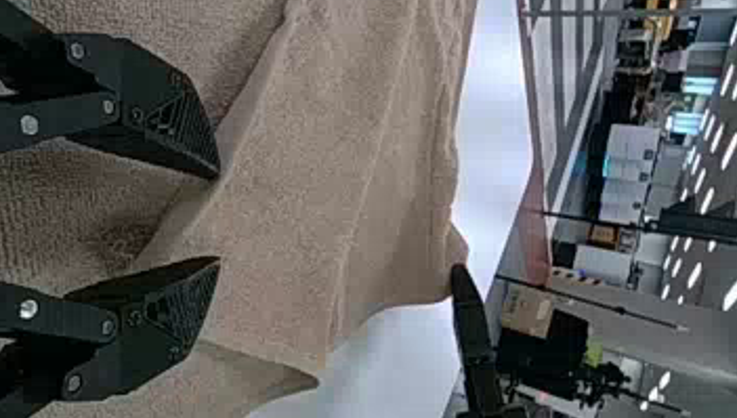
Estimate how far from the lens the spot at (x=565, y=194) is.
5.96 metres
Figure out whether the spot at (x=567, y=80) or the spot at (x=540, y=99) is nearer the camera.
The spot at (x=540, y=99)
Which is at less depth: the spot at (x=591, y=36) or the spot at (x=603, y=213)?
The spot at (x=591, y=36)
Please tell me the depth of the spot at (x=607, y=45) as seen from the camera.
6.45 metres
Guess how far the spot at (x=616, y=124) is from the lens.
6.80 metres
